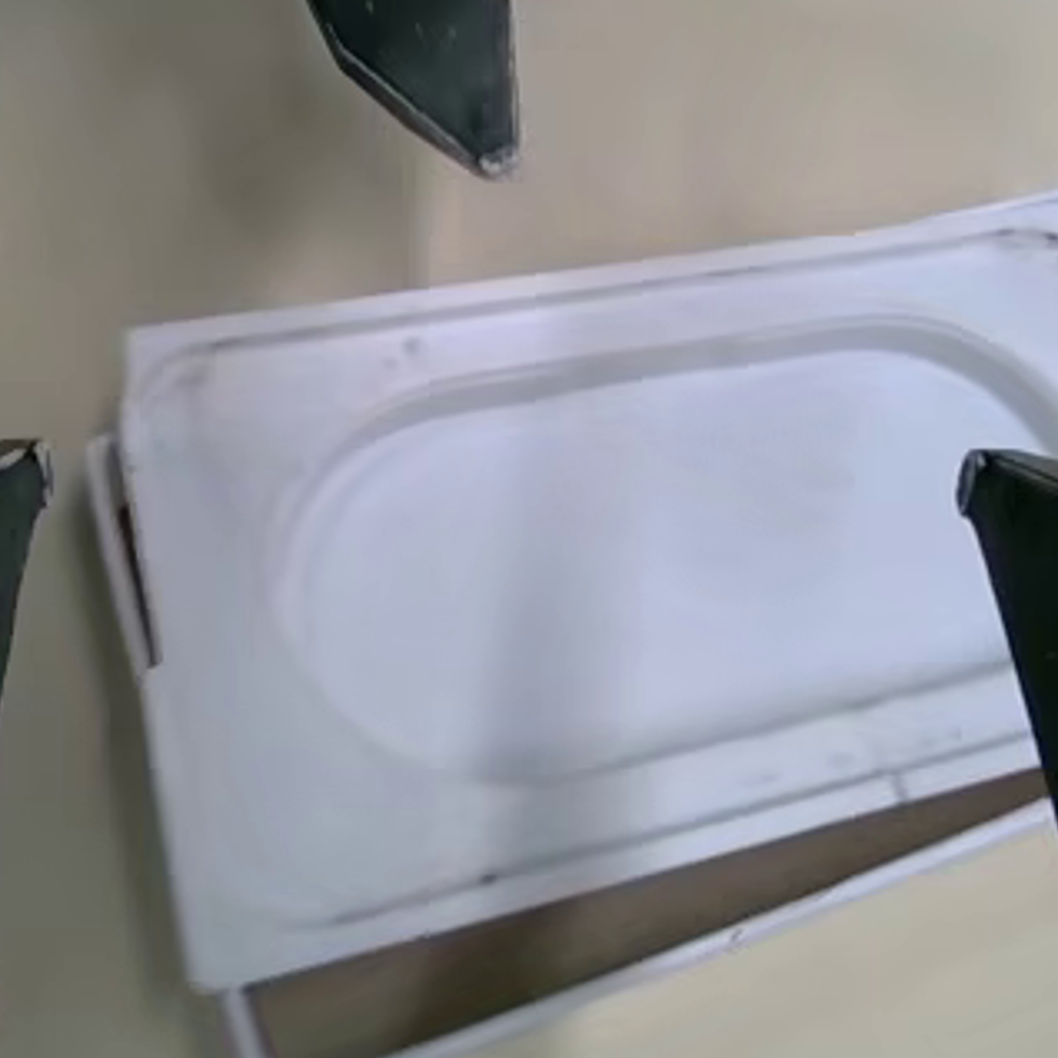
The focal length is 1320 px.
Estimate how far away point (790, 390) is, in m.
0.207
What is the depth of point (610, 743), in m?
0.172
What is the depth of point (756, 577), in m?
0.186
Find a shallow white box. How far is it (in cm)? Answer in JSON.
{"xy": [557, 587], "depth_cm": 18.6}
